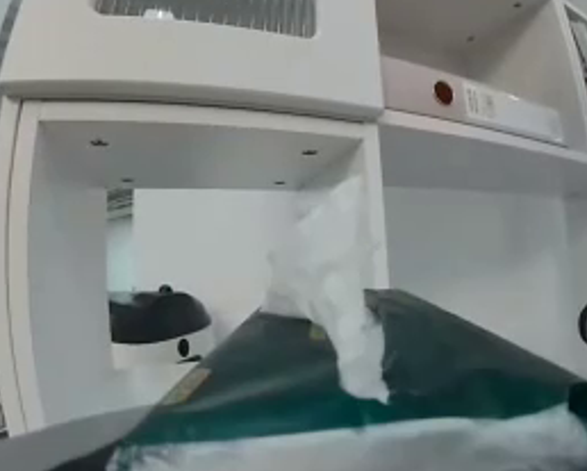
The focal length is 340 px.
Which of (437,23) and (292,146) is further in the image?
(437,23)

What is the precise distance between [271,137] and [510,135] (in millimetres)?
279

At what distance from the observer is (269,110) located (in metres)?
0.27

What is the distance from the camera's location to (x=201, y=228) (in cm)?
134.4

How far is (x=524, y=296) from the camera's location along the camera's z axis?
2.556 feet

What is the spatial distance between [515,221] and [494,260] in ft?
0.40

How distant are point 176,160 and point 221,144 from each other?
0.07 m

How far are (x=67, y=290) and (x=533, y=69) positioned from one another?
0.73 metres

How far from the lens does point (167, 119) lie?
0.24m

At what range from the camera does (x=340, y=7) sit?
271 millimetres

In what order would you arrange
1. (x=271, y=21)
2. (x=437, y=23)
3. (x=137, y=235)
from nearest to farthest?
(x=271, y=21) → (x=437, y=23) → (x=137, y=235)

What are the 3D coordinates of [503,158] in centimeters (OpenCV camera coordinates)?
(27.0, -10.3, 38.5)

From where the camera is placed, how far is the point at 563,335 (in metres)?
0.69

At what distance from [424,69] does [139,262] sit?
5.066 ft

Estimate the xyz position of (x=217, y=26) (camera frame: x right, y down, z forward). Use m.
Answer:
(-0.063, -0.158, 0.242)

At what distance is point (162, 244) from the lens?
1.47 meters

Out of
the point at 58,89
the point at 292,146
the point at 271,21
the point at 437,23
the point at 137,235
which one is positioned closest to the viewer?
the point at 58,89

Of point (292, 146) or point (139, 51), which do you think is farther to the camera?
point (292, 146)

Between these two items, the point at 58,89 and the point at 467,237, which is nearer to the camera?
the point at 58,89

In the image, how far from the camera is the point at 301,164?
364mm

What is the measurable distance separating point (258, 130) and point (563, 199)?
0.80 meters

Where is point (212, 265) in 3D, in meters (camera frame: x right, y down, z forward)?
(-0.305, 0.110, 1.301)

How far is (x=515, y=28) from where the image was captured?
0.49 m
